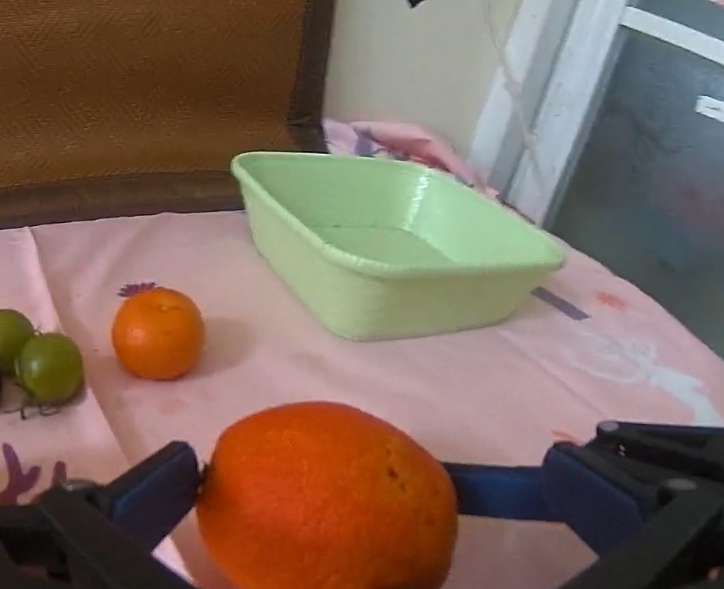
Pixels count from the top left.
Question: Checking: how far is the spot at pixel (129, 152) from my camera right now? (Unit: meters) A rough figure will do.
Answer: approx. 0.43 meters

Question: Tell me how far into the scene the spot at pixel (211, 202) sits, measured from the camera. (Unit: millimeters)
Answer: approx. 421 millimeters

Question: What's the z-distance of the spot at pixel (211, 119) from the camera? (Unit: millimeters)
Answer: approx. 466 millimeters

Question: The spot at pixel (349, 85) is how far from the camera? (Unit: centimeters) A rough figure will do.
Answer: approx. 55 centimeters

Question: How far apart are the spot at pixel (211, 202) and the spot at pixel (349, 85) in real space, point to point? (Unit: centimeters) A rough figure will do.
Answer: approx. 22 centimeters

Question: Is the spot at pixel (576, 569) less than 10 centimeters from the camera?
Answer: nope

